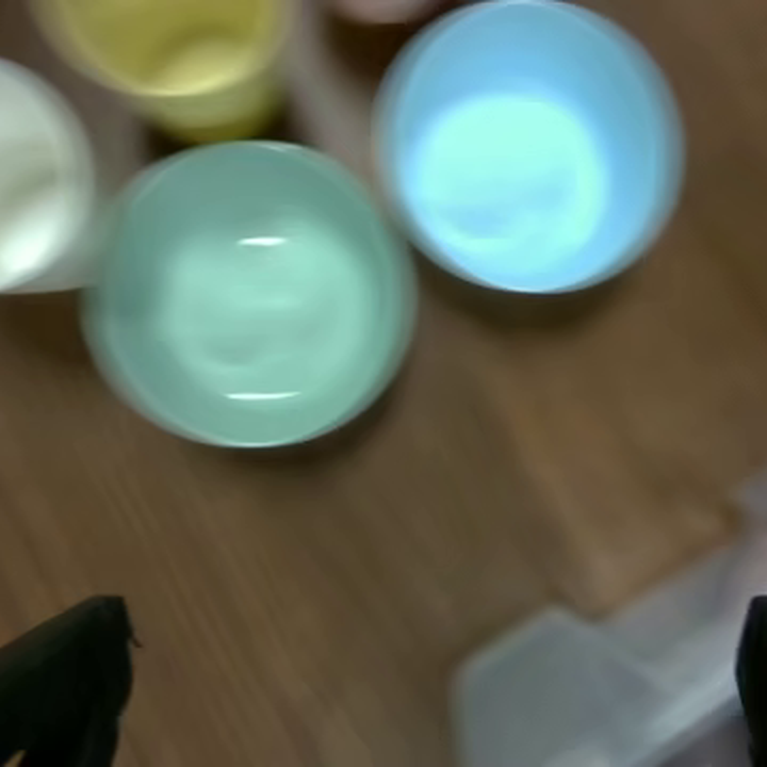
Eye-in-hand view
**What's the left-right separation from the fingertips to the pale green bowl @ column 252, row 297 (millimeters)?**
Left by 86 millimeters

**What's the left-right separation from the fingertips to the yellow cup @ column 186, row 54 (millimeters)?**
Left by 116 millimeters

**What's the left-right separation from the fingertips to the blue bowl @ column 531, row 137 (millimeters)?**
Right by 42 millimeters

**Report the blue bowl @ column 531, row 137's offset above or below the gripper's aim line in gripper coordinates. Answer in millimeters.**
Up by 33 millimeters

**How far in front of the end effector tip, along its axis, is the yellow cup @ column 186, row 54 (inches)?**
10.8 inches

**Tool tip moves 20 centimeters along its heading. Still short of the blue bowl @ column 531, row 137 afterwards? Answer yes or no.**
Yes

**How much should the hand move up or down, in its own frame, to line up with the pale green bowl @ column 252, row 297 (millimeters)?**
Down by 31 millimeters

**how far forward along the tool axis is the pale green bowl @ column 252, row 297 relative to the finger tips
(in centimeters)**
23.0 centimeters

